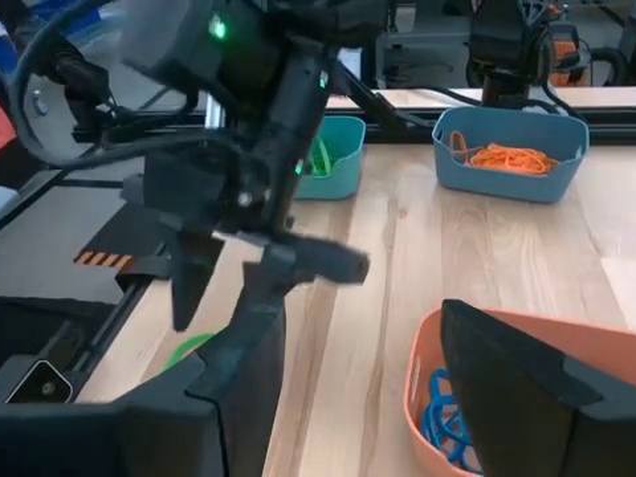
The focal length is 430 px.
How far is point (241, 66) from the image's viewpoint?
0.236 metres

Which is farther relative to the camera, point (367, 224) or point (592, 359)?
point (367, 224)

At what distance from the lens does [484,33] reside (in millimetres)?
475

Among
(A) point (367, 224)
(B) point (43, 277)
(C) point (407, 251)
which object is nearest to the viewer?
(C) point (407, 251)

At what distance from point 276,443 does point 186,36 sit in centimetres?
25.2

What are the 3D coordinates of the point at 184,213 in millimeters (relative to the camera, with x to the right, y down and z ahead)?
(-74, -14, 241)

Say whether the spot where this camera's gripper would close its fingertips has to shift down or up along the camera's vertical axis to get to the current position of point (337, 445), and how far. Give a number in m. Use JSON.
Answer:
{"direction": "down", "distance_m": 0.119}

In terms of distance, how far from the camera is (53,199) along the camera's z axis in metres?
2.122

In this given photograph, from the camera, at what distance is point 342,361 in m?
0.333

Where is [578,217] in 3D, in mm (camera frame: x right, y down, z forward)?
(265, -21, 431)

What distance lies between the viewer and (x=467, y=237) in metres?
0.426

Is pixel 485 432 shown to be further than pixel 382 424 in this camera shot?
No

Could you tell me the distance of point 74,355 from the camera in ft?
1.132

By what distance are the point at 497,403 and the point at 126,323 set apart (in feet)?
1.218

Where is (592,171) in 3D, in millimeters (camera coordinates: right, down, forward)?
(320, -78, 492)

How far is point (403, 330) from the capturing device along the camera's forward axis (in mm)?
349

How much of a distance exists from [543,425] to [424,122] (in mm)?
549

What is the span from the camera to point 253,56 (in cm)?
23.9

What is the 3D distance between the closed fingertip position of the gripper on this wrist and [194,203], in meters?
0.154

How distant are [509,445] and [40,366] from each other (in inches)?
12.81

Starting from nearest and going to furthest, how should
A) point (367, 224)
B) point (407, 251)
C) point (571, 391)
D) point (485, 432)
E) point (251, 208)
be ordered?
1. point (571, 391)
2. point (485, 432)
3. point (251, 208)
4. point (407, 251)
5. point (367, 224)

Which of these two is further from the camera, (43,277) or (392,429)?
(43,277)

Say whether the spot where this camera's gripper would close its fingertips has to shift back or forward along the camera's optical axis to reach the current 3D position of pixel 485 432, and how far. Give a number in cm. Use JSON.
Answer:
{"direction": "back", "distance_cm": 2.6}

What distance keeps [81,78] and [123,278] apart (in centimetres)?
37.6

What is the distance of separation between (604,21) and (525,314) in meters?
3.858

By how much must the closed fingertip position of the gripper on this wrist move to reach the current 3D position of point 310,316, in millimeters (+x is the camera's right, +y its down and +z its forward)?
(-19, 48, 261)

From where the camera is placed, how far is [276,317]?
0.293 feet
